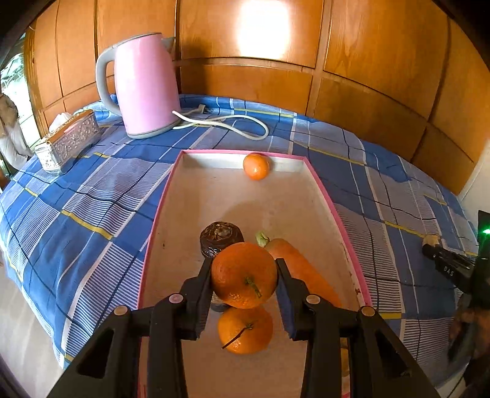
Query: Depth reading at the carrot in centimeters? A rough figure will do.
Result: 15
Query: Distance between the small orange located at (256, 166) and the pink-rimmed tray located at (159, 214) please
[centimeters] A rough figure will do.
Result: 14
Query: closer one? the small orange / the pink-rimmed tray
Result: pink-rimmed tray
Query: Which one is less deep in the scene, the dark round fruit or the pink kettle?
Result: dark round fruit
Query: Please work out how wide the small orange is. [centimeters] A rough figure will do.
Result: 4
